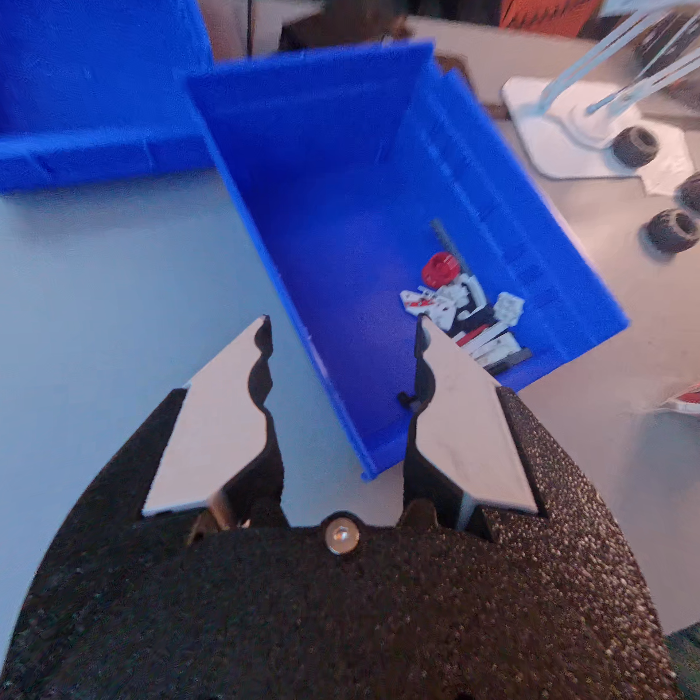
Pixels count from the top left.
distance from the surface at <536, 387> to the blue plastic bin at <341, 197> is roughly 28.2 cm
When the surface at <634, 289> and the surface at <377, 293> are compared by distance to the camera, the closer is the surface at <377, 293>.
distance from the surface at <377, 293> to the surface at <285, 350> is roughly 10.6 cm
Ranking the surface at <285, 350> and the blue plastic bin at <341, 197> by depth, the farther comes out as the blue plastic bin at <341, 197>.
